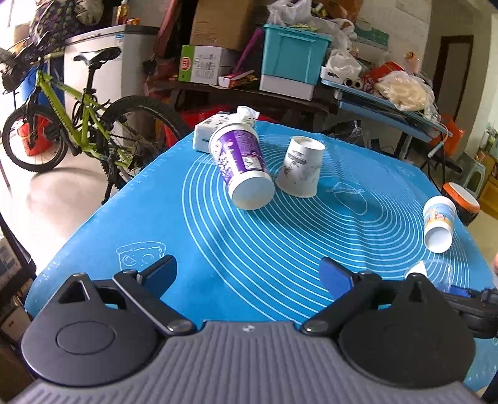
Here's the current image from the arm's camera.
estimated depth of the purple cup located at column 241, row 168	27.0 centimetres.
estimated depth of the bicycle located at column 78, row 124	72.8 centimetres.
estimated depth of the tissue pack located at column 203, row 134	38.8 centimetres.
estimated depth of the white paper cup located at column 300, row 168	31.5 centimetres.
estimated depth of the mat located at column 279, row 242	25.3 centimetres.
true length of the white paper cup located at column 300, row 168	9.2 centimetres.
